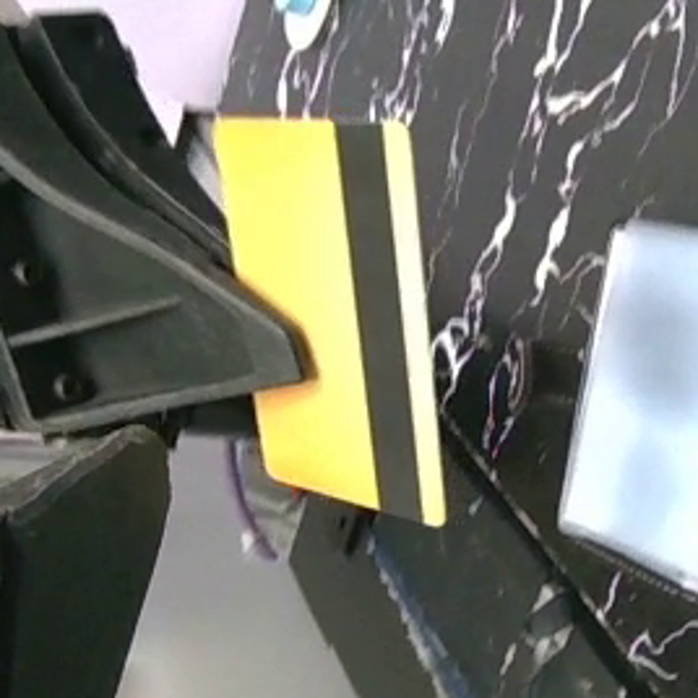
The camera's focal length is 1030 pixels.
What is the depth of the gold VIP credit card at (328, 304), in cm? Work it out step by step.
Physical size ~ 8.2 cm
Endpoints: (310, 122), (349, 500)
Size in the image = sqrt((349 - 310)**2 + (500 - 122)**2) = 380 px
Depth = focal length * physical size / size in the image = 1030 * 8.2 / 380 = 22.2 cm
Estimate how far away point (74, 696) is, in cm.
10.8
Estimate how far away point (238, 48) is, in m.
0.675
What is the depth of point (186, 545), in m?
0.643
